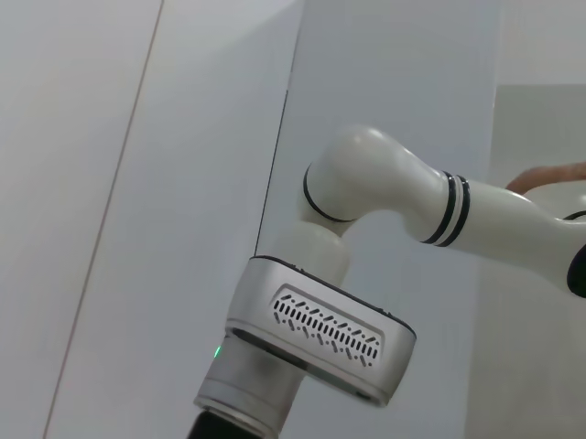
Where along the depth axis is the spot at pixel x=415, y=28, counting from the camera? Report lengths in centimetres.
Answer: about 111.5 centimetres
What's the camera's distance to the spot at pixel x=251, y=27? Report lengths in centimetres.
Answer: about 99.6 centimetres
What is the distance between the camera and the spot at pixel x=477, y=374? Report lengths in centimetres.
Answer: about 169.5 centimetres
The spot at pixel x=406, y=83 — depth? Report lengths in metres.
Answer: about 1.080 metres
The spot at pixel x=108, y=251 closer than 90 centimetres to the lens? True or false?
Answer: true
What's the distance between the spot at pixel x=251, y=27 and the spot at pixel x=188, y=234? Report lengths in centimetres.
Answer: about 40.5 centimetres
